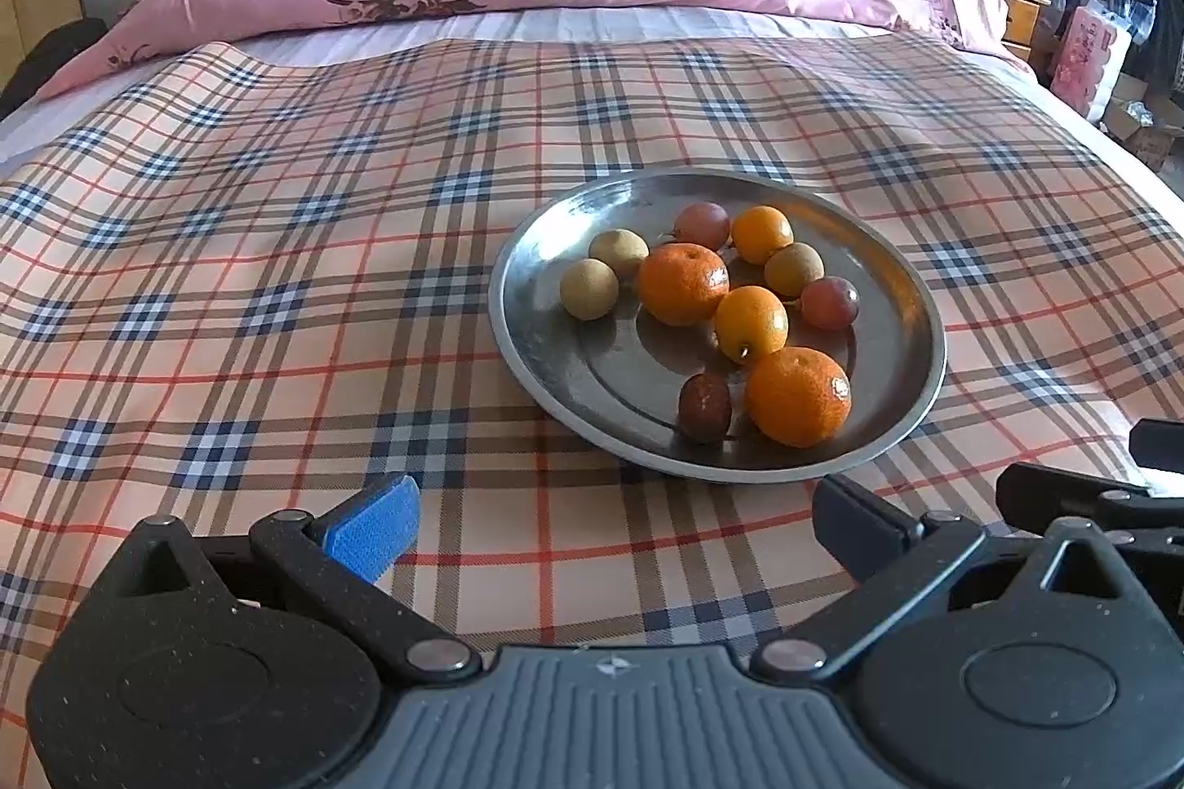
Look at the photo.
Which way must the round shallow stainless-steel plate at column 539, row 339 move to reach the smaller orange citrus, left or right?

right

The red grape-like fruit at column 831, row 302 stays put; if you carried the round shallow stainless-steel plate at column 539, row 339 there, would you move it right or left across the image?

right

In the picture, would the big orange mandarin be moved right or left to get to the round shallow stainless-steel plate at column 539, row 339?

left

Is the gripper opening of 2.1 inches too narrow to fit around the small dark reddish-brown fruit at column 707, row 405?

nope

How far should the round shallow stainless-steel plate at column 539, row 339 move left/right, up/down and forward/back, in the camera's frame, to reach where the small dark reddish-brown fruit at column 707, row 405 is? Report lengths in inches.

2.8 right, 1.0 down and 1.3 back

